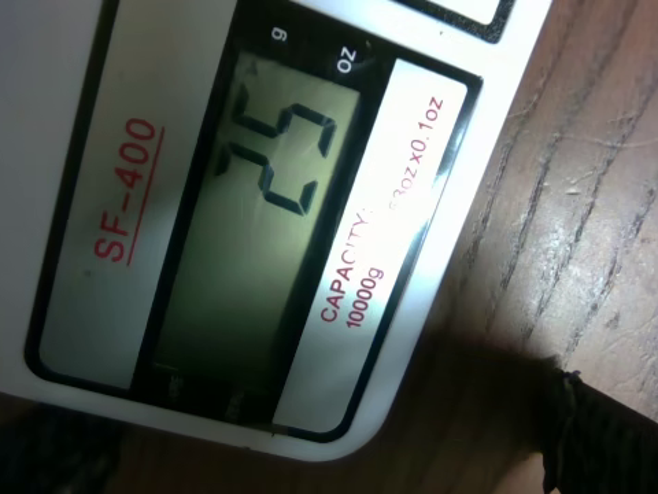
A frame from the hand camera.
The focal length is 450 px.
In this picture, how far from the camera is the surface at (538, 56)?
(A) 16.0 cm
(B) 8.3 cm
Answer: (B) 8.3 cm
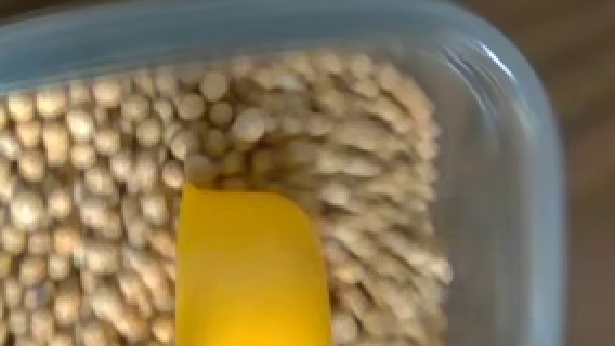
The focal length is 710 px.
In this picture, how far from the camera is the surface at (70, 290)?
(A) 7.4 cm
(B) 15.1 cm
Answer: (B) 15.1 cm
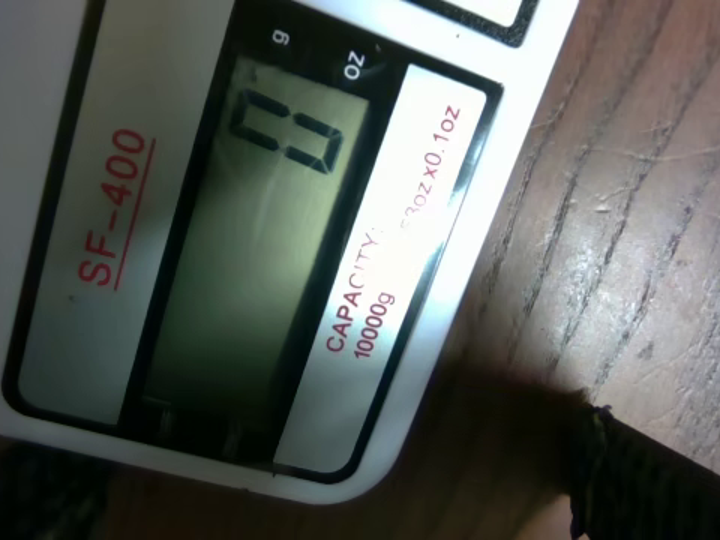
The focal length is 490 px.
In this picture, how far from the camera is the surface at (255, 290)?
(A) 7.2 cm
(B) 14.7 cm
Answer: (A) 7.2 cm
